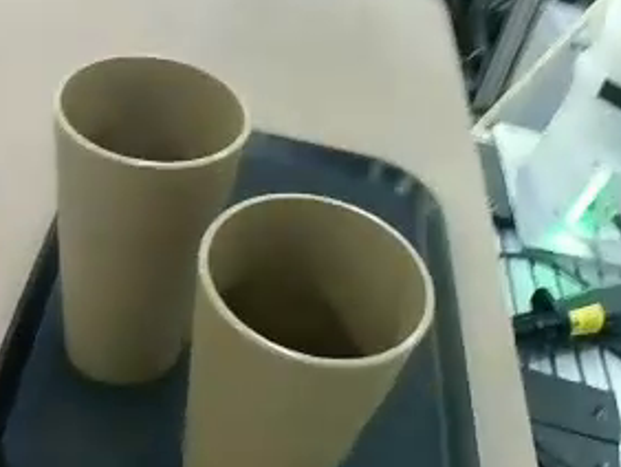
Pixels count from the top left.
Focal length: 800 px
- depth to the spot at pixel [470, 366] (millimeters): 481
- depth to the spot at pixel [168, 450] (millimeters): 373
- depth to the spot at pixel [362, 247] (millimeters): 309
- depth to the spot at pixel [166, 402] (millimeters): 392
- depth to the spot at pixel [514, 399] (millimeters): 469
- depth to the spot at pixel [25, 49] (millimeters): 641
